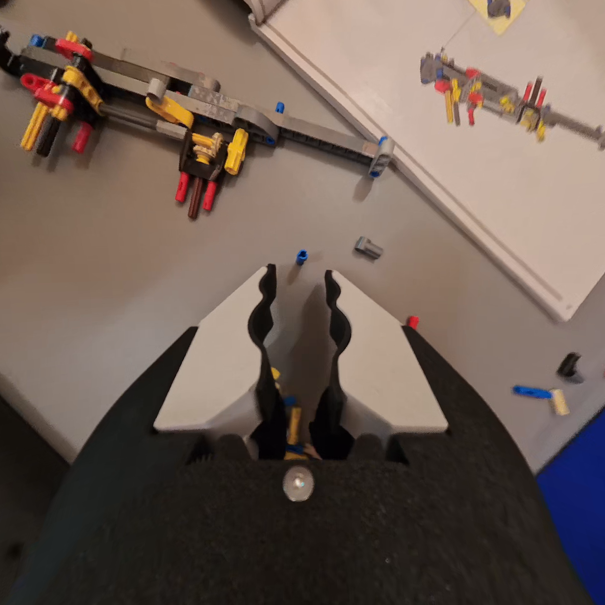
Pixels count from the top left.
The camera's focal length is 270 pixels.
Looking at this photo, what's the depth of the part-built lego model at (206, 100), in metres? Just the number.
0.149
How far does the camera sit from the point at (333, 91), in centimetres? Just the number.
15.8
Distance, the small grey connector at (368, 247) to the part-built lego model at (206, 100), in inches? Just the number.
4.9
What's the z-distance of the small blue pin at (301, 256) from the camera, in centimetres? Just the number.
15.7
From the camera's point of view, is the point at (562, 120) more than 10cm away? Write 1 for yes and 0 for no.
1
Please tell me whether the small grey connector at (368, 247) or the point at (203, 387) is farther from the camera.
small grey connector at (368, 247)
